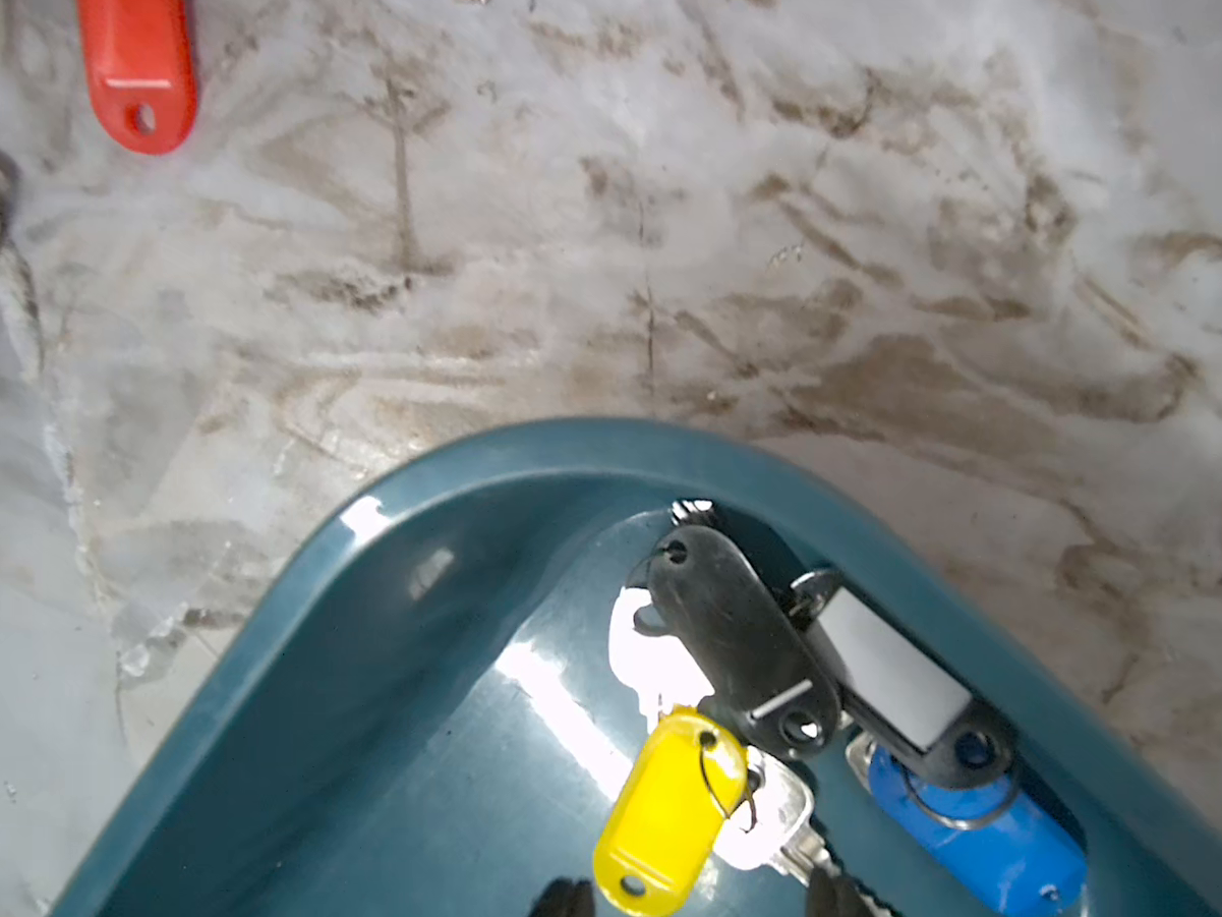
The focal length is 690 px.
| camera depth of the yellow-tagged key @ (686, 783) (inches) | 5.4 |
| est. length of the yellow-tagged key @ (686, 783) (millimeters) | 44 |
